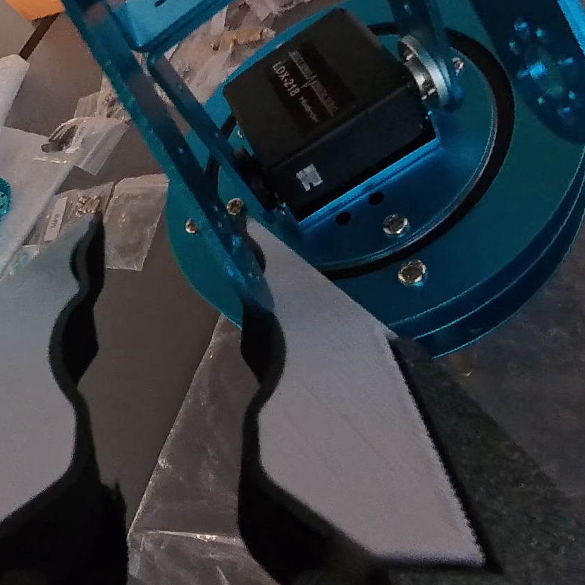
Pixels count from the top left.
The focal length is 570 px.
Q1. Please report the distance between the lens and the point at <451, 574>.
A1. 6.7 cm

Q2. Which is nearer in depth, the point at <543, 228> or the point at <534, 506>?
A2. the point at <534, 506>

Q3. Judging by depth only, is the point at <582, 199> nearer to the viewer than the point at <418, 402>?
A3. no

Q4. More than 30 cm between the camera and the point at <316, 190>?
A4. no

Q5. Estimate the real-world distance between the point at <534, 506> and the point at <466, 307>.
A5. 7.3 cm

